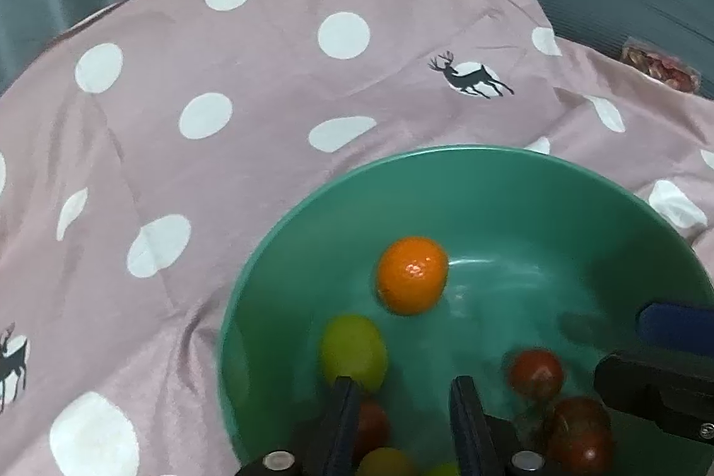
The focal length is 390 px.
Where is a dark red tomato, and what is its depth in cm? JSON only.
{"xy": [535, 375], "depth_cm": 17.8}
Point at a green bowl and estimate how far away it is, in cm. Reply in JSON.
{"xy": [555, 255], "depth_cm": 22.3}
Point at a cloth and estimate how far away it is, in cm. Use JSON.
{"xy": [107, 201], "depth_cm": 31.6}
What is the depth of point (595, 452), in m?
0.14
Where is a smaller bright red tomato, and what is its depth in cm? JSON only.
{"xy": [587, 452], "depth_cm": 14.3}
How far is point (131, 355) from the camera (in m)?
0.19
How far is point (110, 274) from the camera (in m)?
0.27
